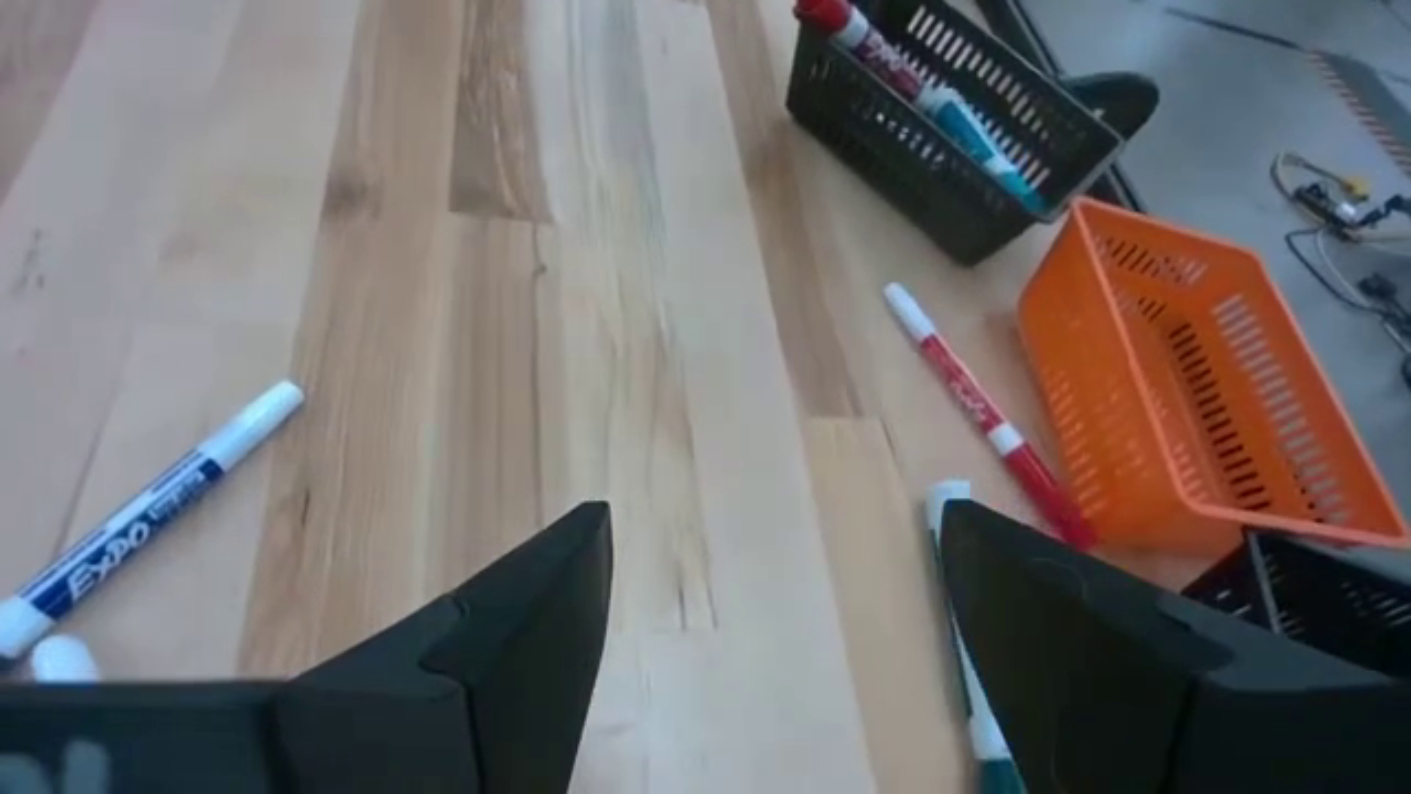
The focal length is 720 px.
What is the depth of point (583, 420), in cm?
24.8
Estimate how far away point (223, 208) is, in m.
0.25
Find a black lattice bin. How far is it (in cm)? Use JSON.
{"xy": [949, 100], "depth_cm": 38.4}
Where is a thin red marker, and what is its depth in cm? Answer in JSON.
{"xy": [984, 420], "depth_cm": 30.0}
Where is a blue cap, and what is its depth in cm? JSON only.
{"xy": [153, 519], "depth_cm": 18.4}
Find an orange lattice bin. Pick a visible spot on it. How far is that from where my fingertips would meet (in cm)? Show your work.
Where the fingertips would meet: pixel (777, 523), depth ≈ 10.9 cm
Orange lattice bin: pixel (1202, 409), depth ≈ 34.5 cm
Ahead = object depth - fingertip depth = 34.5 - 10.9 = 23.6 cm
Right of the fingertips ≈ 23.0 cm
Down from the fingertips ≈ -1.5 cm
Total distance = sqrt(ahead^2 + right^2 + down^2) = sqrt(23.6^2 + 23.0^2 + (-1.5)^2) = 33.0 cm
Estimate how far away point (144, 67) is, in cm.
26.6
